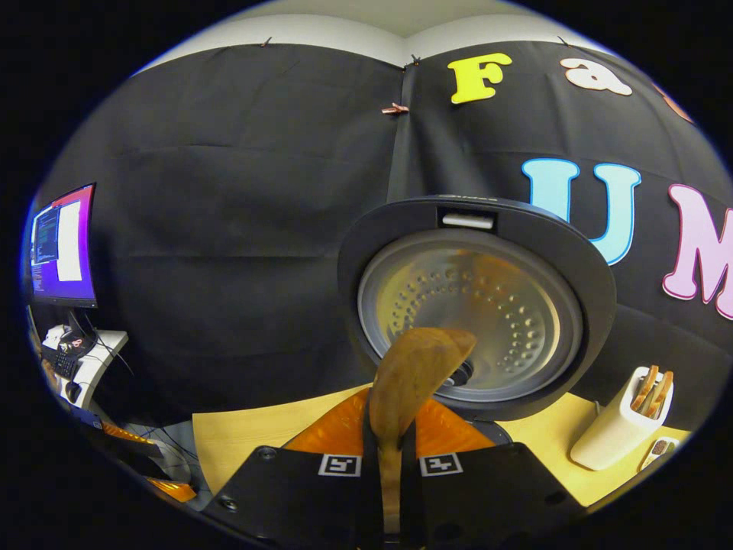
**Using depth, how far is pixel (555, 195) from pixel (590, 300)?**
~55.3 centimeters

**How far would I have to move to get from pixel (356, 288) to pixel (364, 173) in a straight line?**
~83.5 centimeters

**Pixel (562, 162) vs pixel (462, 142): is the first one nearer the camera? Write 1 for yes and 0 for no.**
1

**What's the depth of pixel (356, 288) in this frame?**
~22.6 centimeters

**How much extra depth does pixel (590, 300) have over pixel (448, 453)?**
~4.1 centimeters

